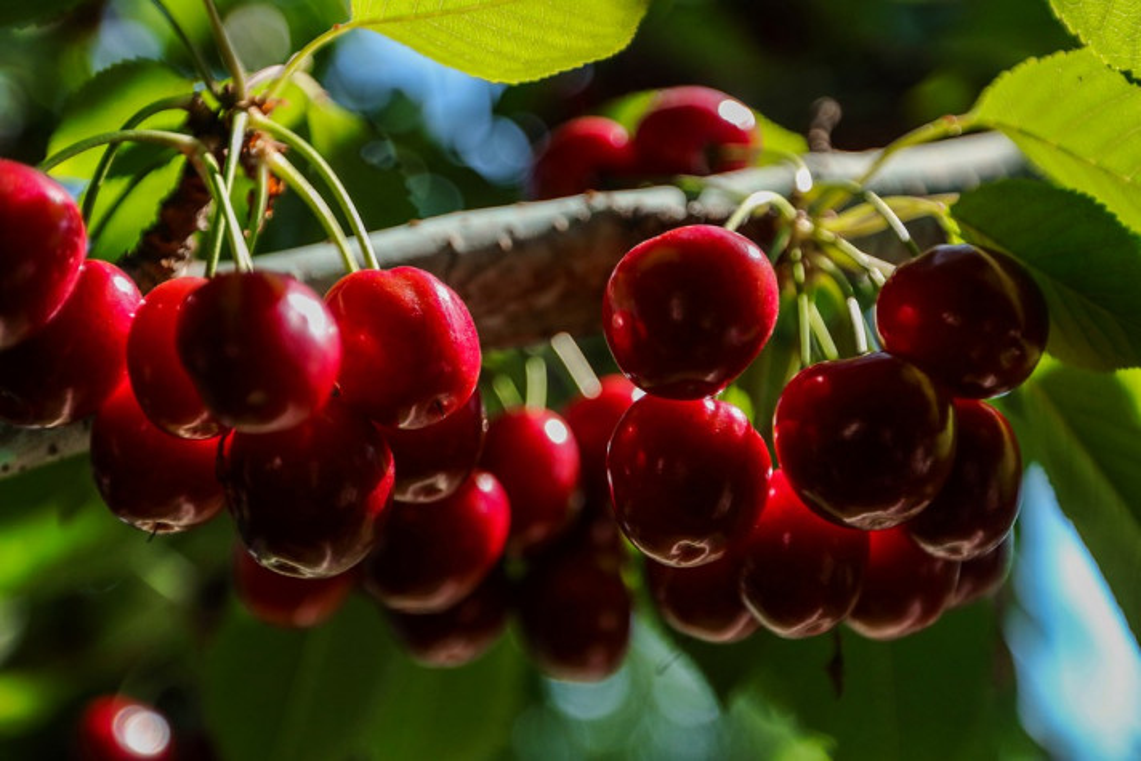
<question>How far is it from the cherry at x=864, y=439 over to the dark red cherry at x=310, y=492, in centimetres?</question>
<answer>Roughly 7.7 cm.</answer>
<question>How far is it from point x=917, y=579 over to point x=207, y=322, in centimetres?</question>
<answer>Roughly 12.0 cm.</answer>
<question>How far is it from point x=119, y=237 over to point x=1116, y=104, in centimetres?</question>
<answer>Roughly 16.7 cm.</answer>
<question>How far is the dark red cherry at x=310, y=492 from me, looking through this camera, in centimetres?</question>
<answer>Roughly 24.7 cm.</answer>
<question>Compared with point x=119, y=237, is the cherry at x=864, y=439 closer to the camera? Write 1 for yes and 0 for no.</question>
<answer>1</answer>
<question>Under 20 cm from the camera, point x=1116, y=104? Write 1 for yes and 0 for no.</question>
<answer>0</answer>
